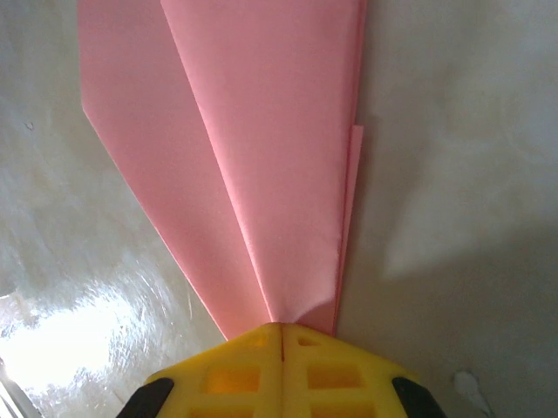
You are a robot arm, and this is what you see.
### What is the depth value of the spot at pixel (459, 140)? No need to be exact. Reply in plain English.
The depth at the spot at pixel (459, 140) is 6cm.

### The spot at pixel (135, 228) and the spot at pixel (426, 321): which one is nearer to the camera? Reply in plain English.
Looking at the spot at pixel (135, 228) and the spot at pixel (426, 321), the camera sits closer to the spot at pixel (426, 321).

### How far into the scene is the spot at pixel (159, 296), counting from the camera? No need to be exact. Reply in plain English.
From where the picture was taken, the spot at pixel (159, 296) is about 12cm away.

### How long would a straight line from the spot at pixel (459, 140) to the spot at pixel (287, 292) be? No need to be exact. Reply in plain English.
A string stretched from the spot at pixel (459, 140) to the spot at pixel (287, 292) would measure 5cm.

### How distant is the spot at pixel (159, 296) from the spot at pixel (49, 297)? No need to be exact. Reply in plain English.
A straight line from the spot at pixel (49, 297) to the spot at pixel (159, 296) would be 9cm long.

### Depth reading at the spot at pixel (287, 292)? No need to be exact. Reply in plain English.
The spot at pixel (287, 292) appears at a camera distance of 9cm.

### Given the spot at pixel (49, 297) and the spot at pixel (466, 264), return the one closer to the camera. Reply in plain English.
Between the spot at pixel (49, 297) and the spot at pixel (466, 264), the one closer to the camera is the spot at pixel (466, 264).

